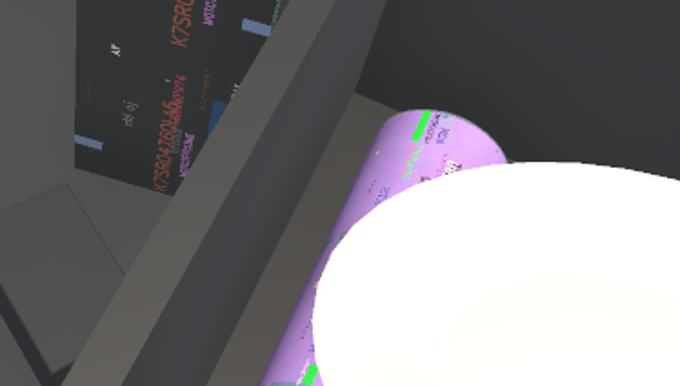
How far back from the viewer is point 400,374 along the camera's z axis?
1.083 ft

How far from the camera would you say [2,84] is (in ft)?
1.46

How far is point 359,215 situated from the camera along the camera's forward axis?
1.270 feet

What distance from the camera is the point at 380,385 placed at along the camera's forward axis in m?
0.32

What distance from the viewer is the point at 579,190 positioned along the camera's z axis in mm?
402

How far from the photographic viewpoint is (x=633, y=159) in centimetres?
44.8

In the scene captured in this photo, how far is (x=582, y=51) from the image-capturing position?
0.41 meters

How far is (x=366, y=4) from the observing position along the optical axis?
355 millimetres
